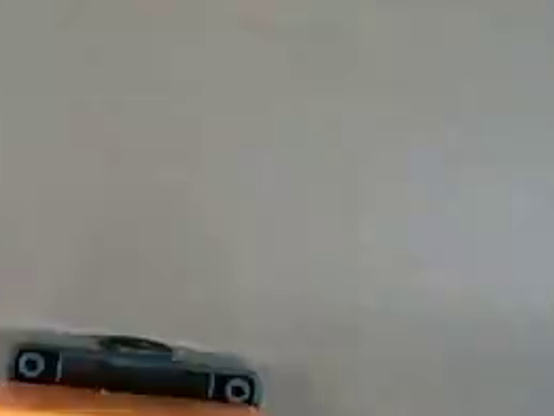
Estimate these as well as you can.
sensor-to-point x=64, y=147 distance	24.6 centimeters.
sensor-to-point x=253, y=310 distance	25.5 centimeters.
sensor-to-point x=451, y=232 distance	26.8 centimeters.
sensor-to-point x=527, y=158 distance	27.4 centimeters.
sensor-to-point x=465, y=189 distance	27.0 centimeters.
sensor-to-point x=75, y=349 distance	21.8 centimeters.
